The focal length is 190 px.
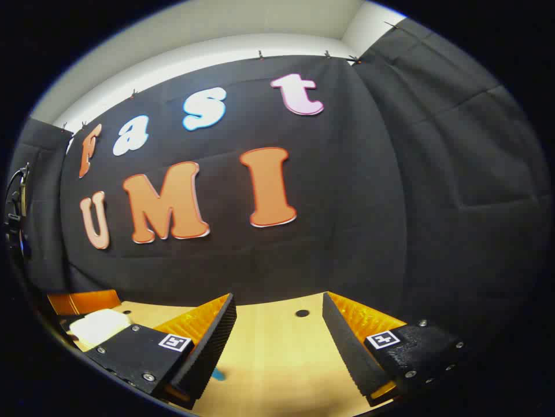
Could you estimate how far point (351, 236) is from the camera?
0.65 m

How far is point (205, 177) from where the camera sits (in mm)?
616

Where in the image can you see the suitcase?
(97, 325)

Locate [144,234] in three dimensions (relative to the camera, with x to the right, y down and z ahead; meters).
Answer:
(-0.532, 0.116, 0.602)

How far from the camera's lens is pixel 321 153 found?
0.65 m

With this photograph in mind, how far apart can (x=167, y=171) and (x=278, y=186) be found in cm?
42.5

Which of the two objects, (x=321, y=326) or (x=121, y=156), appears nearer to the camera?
(x=321, y=326)

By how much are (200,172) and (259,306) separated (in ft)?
2.00

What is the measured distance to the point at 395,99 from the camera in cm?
47.8

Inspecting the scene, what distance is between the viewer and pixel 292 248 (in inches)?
25.94

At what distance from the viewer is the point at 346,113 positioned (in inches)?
24.85

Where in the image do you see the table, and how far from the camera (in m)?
(274, 347), 0.360 m

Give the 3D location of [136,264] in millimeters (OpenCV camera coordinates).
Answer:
(-625, 275, 611)

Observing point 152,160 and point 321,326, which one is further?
point 152,160

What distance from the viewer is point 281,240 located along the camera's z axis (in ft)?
2.14

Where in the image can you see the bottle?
(218, 374)

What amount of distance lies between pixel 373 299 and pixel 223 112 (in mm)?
1035

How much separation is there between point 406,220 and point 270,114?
0.65 meters

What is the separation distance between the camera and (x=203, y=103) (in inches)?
24.22
